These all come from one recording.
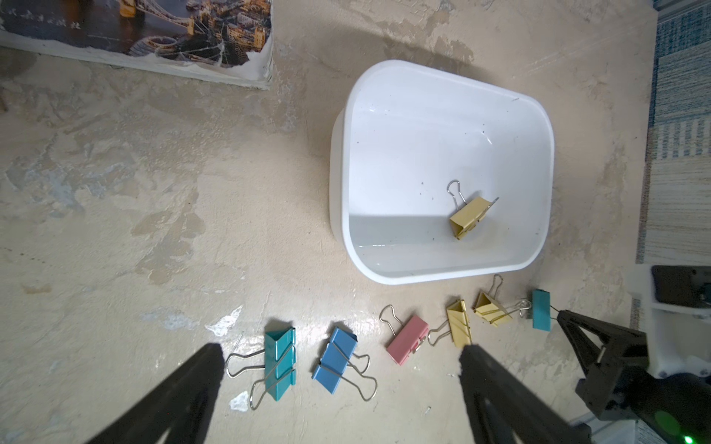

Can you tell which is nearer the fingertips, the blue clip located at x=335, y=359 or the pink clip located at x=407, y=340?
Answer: the blue clip
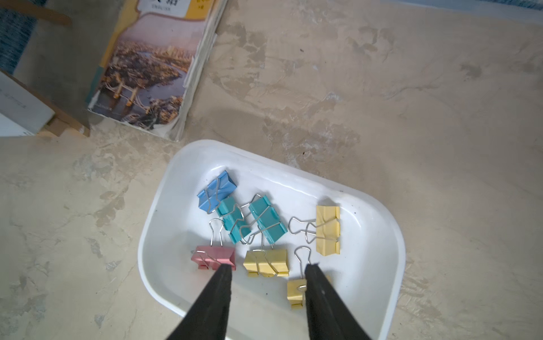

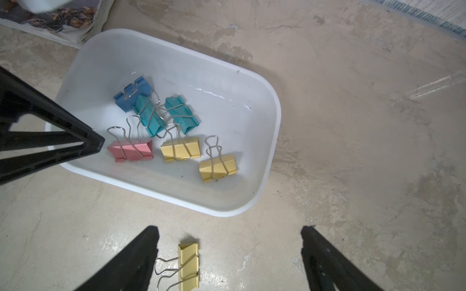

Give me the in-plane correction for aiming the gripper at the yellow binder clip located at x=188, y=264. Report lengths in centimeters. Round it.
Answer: left by 6 cm / down by 14 cm
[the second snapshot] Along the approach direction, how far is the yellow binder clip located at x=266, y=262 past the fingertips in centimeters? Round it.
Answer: 9 cm
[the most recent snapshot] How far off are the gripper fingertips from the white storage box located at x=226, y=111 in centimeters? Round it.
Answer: 19 cm
